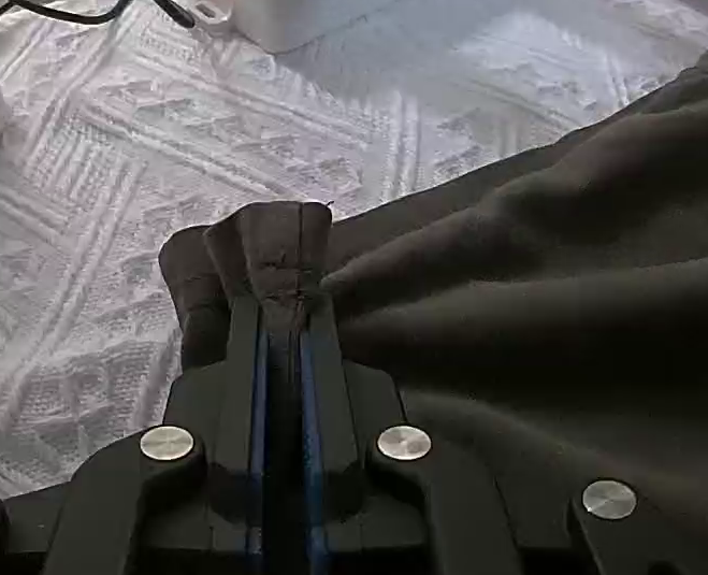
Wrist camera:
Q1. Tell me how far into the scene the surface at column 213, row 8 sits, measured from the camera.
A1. approximately 22.1 cm

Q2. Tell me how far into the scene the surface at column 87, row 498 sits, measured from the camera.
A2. approximately 7.2 cm

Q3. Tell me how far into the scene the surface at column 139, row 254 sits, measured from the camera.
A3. approximately 16.5 cm

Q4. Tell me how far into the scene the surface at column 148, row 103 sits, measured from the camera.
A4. approximately 19.6 cm

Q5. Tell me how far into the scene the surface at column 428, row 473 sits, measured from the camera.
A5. approximately 8.0 cm

